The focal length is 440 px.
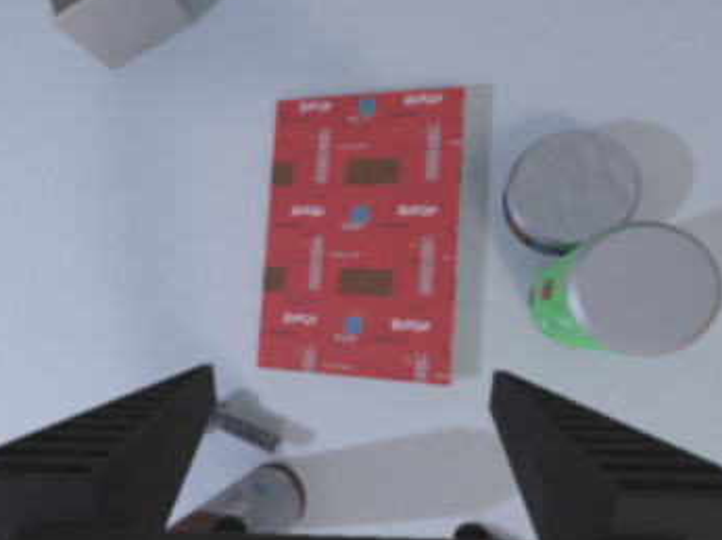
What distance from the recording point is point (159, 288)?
1.330ft

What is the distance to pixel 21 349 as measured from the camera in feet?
1.407

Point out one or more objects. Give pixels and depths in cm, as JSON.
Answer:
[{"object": "bolt", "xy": [243, 430], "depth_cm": 34.7}, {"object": "can", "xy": [629, 292], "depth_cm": 21.4}, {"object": "bin", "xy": [122, 5], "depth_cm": 39.2}, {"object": "book", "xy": [364, 236], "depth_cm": 35.3}]

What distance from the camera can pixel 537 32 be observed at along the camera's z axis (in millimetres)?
367

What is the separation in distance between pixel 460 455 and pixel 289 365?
151 mm

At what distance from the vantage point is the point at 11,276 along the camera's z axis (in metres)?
0.444

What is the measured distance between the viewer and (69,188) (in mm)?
443

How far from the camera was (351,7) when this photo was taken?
40.5 cm

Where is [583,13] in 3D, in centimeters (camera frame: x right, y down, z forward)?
(17.0, -19.5, 36.2)

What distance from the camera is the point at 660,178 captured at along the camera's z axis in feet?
1.091

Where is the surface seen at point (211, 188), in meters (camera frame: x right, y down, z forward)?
(-0.141, -0.073, 0.409)

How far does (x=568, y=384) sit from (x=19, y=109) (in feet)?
1.974

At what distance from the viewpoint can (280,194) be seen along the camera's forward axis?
1.226 ft
